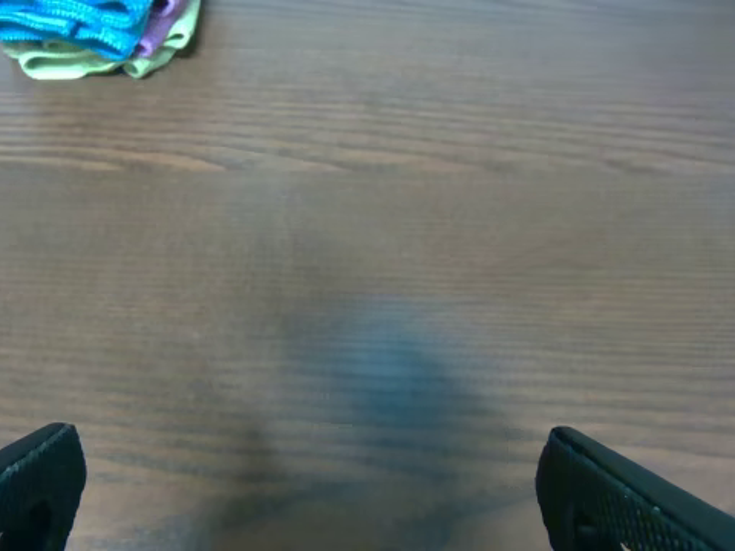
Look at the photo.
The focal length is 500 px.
Hooking the lime-green cloth located at (52, 60) and towing it rightward across the picture would take it which way, toward the centre or away from the centre? -> toward the centre
Would you need to subtract from the purple cloth located at (147, 46)'s x-coordinate to reach the centre's x? -> no
